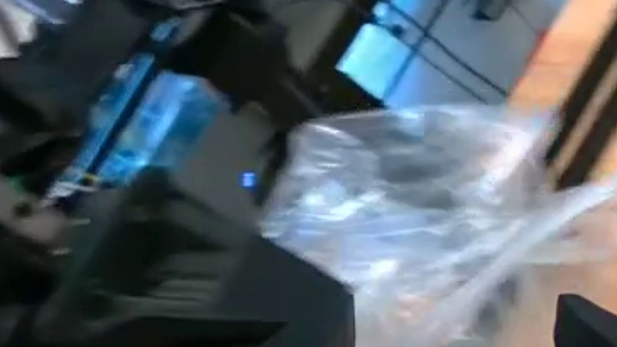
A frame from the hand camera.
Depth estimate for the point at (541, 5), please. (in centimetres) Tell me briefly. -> About 206.6 cm from the camera.
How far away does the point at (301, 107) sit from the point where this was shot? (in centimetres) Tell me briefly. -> 50.6 cm.
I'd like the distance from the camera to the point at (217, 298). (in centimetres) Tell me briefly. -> 15.6 cm.
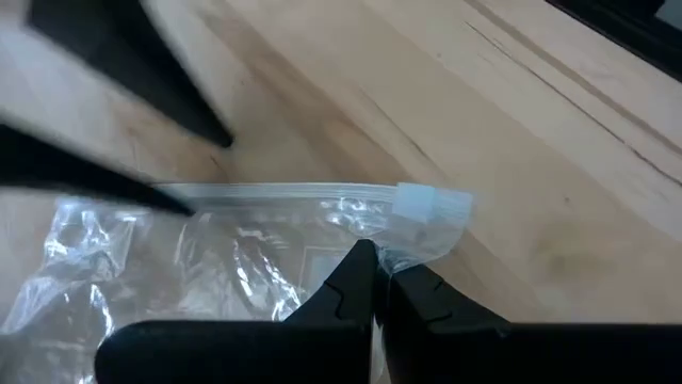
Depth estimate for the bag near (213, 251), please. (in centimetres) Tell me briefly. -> About 12.5 cm from the camera.
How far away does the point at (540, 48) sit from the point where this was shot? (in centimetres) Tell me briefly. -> 14.1 cm.
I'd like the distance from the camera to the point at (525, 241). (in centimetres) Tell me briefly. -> 11.6 cm.
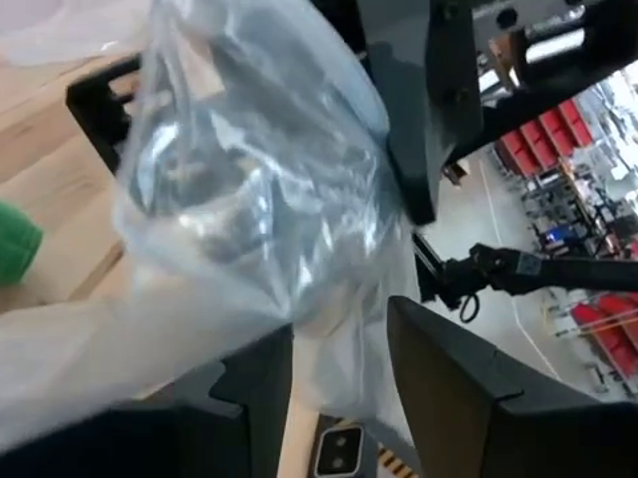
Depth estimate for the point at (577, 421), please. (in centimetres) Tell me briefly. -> About 4.5 cm from the camera.
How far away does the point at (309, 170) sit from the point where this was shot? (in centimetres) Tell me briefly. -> 7.2 cm.
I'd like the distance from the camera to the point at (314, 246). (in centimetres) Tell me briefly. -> 7.3 cm.
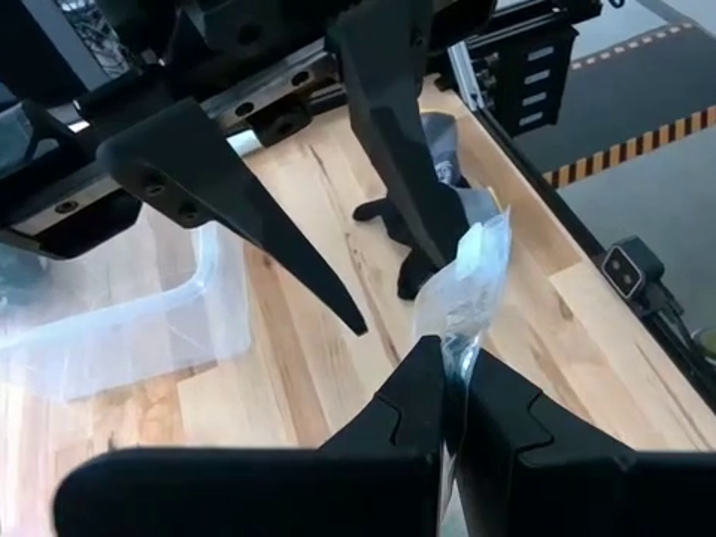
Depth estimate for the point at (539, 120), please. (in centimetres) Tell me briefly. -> About 83.5 cm from the camera.
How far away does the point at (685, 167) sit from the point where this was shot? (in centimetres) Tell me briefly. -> 143.0 cm.
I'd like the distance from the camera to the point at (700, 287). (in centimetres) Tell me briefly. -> 120.8 cm.
